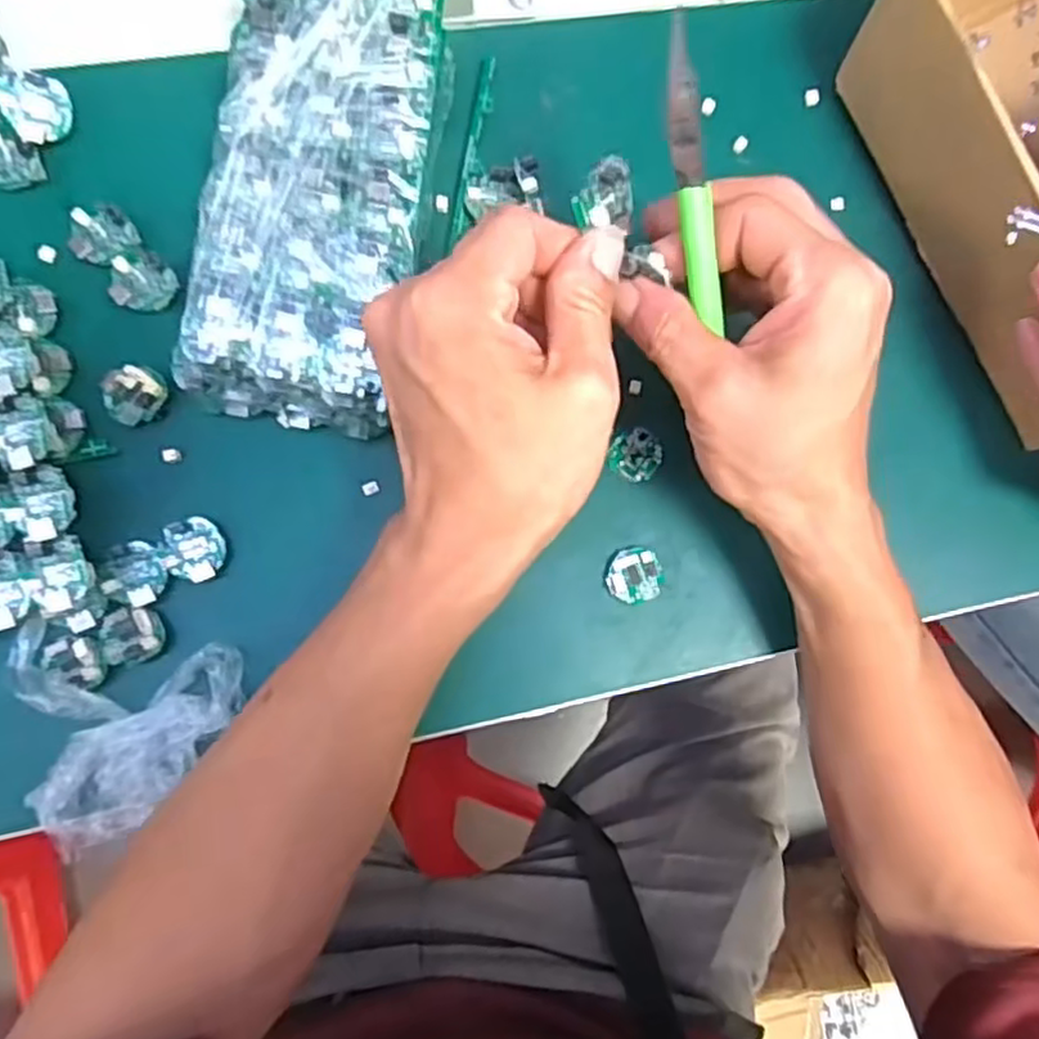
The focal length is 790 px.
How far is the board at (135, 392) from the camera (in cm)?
31.5
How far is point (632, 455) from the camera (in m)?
0.349
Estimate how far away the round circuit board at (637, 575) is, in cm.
34.4
